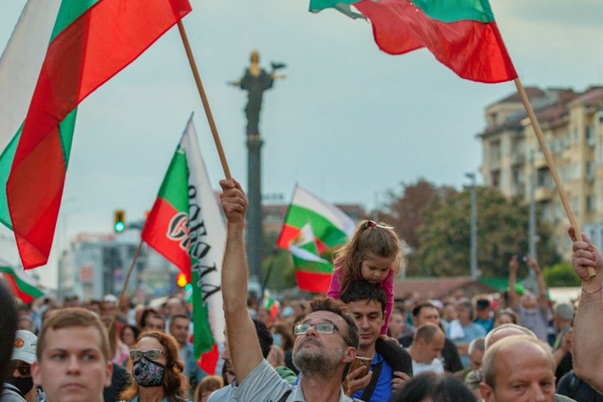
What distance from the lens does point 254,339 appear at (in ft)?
19.7

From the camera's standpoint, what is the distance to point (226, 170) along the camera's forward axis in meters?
6.46

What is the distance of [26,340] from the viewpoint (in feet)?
26.0

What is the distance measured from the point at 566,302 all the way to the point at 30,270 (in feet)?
33.4

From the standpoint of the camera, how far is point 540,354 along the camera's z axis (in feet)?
15.9

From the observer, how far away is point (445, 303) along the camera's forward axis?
79.1 ft

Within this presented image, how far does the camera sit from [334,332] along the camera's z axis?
5.95 meters

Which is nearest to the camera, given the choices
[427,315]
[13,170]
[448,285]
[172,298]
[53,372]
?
[53,372]

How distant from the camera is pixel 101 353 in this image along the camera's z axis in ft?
14.6

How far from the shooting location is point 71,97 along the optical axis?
738 cm

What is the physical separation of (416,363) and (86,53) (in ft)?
17.5

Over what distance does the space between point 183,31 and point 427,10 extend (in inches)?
58.9

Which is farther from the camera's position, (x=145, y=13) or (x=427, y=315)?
(x=427, y=315)

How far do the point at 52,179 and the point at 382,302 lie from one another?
1.84 meters

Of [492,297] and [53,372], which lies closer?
[53,372]

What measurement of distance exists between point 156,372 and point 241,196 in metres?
2.26

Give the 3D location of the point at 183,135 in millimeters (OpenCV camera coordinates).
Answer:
(-1147, -639, 13632)

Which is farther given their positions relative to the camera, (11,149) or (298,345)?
(11,149)

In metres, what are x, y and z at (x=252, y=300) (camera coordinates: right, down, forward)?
(-0.85, 1.72, 24.15)

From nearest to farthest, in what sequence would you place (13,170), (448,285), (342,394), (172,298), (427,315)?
1. (342,394)
2. (13,170)
3. (427,315)
4. (172,298)
5. (448,285)

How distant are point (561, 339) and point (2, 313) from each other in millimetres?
10566

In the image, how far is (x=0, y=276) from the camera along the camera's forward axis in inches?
116

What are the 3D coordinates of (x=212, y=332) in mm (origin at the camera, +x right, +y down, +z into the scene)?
(-805, 1184, 12619)
